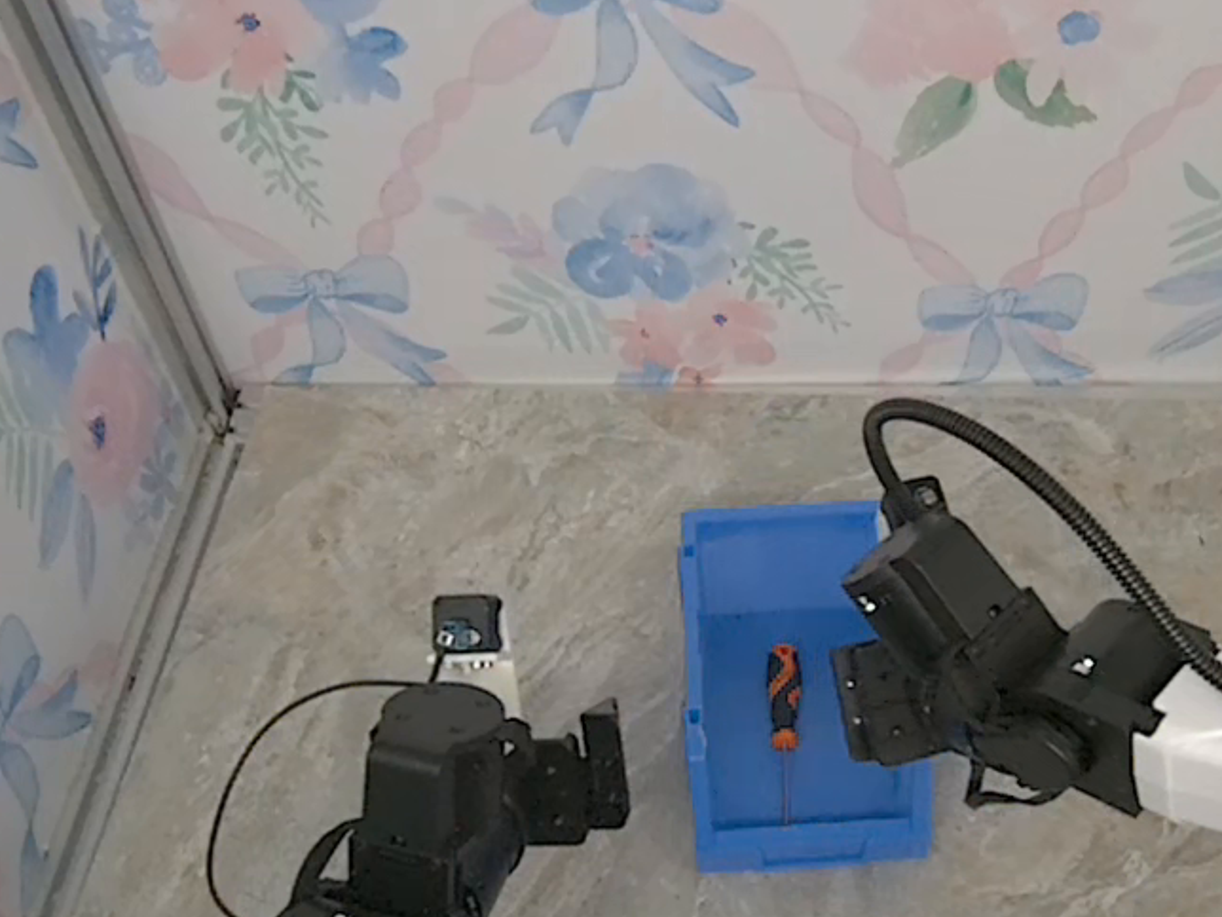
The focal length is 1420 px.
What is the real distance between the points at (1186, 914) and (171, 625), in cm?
77.6
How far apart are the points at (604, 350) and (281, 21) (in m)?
0.363
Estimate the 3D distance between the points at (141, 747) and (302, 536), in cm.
20.5
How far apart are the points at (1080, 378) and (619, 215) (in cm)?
42.9
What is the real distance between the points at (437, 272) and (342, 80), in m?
0.182
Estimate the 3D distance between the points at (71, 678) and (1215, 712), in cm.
85.5
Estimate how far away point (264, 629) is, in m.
1.077
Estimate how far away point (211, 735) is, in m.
1.019
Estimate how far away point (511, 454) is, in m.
1.189
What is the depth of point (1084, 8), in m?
0.994
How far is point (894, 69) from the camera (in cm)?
102.9
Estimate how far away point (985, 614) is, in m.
0.642
